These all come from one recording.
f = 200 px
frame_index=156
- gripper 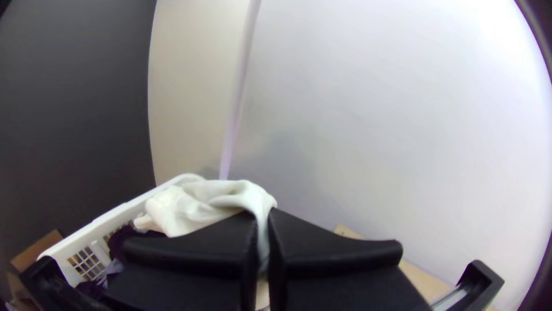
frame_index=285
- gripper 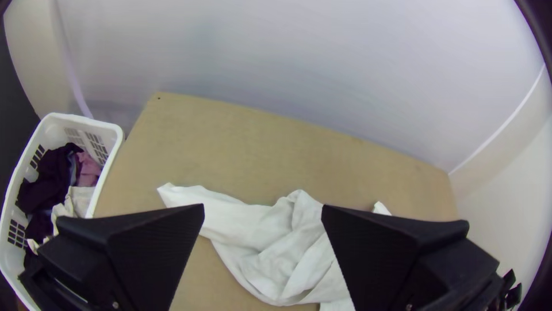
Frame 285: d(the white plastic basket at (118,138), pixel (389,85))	74 cm
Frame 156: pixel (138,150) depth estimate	92 cm
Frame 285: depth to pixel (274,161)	44 cm
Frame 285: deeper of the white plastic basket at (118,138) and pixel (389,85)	pixel (389,85)
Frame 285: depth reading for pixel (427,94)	45 cm
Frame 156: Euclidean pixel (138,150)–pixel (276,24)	91 cm
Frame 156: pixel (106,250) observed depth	35 cm
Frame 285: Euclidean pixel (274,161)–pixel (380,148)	38 cm
